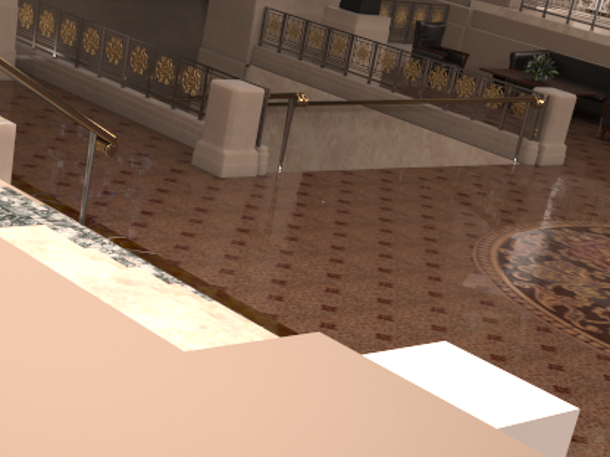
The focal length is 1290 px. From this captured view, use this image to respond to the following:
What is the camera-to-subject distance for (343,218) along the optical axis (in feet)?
38.0

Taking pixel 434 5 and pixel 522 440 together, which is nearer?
pixel 522 440

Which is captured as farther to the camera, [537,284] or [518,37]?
[518,37]

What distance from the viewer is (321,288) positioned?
954cm

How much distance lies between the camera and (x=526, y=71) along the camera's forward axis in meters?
19.0

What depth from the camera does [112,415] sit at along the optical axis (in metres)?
4.48

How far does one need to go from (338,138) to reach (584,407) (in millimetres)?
9709

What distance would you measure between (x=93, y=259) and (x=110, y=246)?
1.54 m

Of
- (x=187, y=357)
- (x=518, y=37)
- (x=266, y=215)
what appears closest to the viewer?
(x=187, y=357)

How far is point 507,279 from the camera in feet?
35.1

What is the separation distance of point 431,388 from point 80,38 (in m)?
9.72

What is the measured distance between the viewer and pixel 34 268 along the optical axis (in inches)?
229

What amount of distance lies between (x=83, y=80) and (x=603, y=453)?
337 inches

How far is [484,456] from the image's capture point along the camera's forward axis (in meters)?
4.75

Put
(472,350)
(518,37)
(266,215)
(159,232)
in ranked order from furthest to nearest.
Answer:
(518,37) > (266,215) > (159,232) > (472,350)

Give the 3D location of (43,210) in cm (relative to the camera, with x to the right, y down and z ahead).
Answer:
(-162, -11, 806)

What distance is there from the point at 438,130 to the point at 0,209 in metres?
10.3

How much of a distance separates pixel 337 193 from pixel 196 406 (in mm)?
7828

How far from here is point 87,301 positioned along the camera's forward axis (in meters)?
5.53

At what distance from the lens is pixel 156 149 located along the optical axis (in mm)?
12787

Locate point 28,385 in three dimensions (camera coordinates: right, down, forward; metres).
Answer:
(-0.99, 0.56, 4.58)

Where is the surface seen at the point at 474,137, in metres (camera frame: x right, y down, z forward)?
(2.00, -1.05, 15.98)

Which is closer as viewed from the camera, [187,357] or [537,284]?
[187,357]
